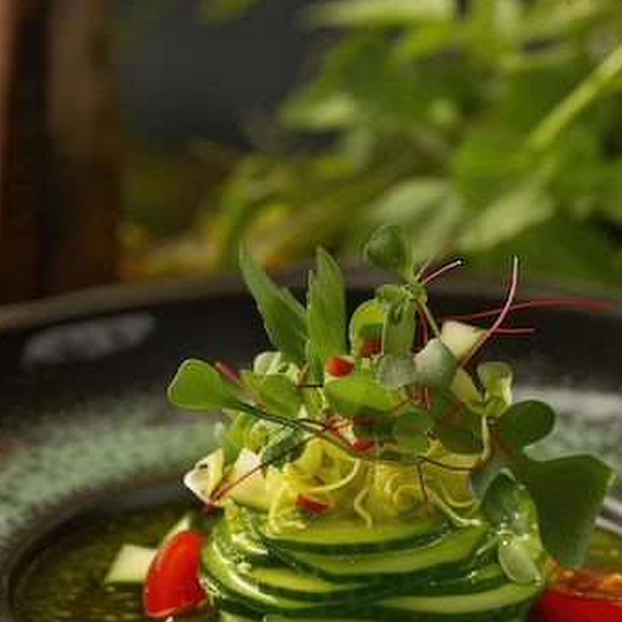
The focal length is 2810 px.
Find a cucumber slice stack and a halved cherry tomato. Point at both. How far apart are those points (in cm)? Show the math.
Cucumber slice stack: pixel (366, 571), depth ≈ 58.4 cm
Halved cherry tomato: pixel (602, 611), depth ≈ 60.7 cm
Offset in the image plane ≈ 5.3 cm
Depth offset = 60.7 - 58.4 = 2.3 cm
Straight-line distance = √(offset in the image plane² + depth offset²) = √(5.3² + 2.3²) = 5.8 cm
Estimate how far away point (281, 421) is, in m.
0.592
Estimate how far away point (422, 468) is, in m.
0.598
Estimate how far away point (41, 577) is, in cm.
66.1
